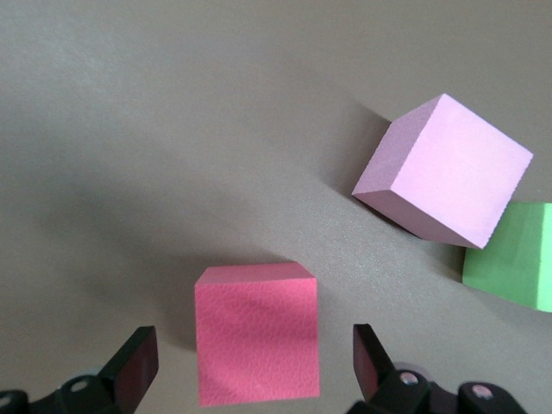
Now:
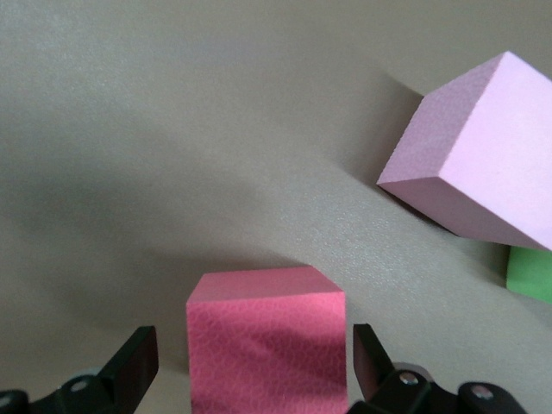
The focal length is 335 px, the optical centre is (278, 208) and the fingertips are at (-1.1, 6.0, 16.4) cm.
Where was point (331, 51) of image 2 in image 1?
[314, 84]
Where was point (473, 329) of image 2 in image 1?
[434, 318]
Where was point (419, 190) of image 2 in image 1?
[382, 200]
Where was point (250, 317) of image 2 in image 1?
[243, 296]
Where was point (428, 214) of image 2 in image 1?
[394, 220]
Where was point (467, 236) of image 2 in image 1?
[427, 239]
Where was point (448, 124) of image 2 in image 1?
[402, 148]
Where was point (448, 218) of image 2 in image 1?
[409, 223]
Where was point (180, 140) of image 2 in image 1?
[189, 157]
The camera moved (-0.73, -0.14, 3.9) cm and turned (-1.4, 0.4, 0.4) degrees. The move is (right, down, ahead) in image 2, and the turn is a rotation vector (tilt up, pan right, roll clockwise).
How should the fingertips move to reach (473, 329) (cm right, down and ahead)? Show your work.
Match in image 1: (434, 318)
Lens distortion: small
Without the rotation = (434, 318) rotated by (1.4, -0.4, -0.4) degrees = (431, 308)
Parallax in x = 431 - 473 = -42 px
Pixels from centre = 431 - 278 = 153 px
Depth = (focal length · move right - pixels from centre · move ahead) / parallax = (335 · (-0.73) - 153 · 3.9) / (-42) = (-244.55 - 596.7) / (-42) = -841.25 / (-42) = 20.0 cm
Right of the camera ≈ 11.8 cm
Down from the camera ≈ 7.3 cm
Offset = (right, down, depth) - fingertips = (11.8, 7.3, 20.0) - (-1.1, 6.0, 16.4) = (12.9, 1.3, 3.6) cm
Would closing now pinch that exact spot? no
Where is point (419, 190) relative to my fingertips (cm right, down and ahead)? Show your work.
Match in image 1: (382, 200)
Lens distortion: small
Without the rotation = (382, 200) rotated by (1.4, -0.4, -0.4) degrees = (379, 191)
Parallax in x = 379 - 419 = -40 px
Pixels from centre = 379 - 278 = 101 px
Depth = (focal length · move right - pixels from centre · move ahead) / parallax = (335 · (-0.73) - 101 · 3.9) / (-40) = (-244.55 - 393.9) / (-40) = -638.45 / (-40) = 16.0 cm
Right of the camera = (x - centre x) · depth / focal length = (419 - 278) · 16.0 / 335 = 6.7 cm
Down from the camera = (y - centre y) · depth / focal length = (190 - 208) · 16.0 / 335 = -0.9 cm
Offset = (right, down, depth) - fingertips = (6.7, -0.9, 16.0) - (-1.1, 6.0, 16.4) = (7.8, -6.9, -0.4) cm
Would closing now pinch that exact spot? no
